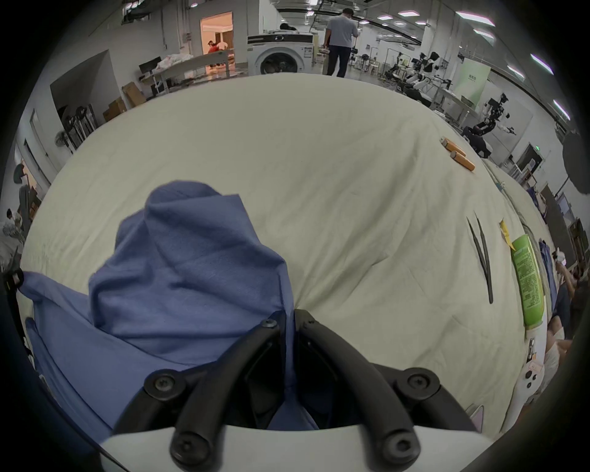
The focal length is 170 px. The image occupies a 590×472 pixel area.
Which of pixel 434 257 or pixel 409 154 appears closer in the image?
pixel 434 257

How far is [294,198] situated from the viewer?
0.154 m

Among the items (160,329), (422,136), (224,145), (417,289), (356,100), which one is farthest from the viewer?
(356,100)

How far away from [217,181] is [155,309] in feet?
0.566

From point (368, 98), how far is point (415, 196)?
1.287 feet

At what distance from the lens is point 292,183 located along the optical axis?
0.163 meters

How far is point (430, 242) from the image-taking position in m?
0.137

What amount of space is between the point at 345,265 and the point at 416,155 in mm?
232

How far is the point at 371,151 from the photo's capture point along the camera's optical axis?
0.201 m

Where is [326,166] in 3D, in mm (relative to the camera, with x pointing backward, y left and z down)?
(-177, -34, -76)

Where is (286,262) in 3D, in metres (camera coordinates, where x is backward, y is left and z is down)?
(-0.157, 0.008, 0.023)

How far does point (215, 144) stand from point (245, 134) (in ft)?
0.143

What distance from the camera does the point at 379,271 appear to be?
0.123 meters

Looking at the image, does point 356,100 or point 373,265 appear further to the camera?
point 356,100

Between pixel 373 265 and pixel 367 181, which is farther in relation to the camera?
pixel 367 181

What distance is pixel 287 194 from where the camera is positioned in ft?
0.513

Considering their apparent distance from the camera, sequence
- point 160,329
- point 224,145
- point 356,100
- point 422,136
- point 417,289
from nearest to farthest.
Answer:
1. point 417,289
2. point 160,329
3. point 224,145
4. point 422,136
5. point 356,100

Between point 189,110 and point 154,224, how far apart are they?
0.993ft

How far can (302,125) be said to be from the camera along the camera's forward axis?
0.226 m

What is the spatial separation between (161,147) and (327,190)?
271 mm

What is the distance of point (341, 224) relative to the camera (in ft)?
0.467

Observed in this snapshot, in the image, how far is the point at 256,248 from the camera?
0.172 m

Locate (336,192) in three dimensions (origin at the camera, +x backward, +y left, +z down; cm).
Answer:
(-16.0, -3.9, -4.2)
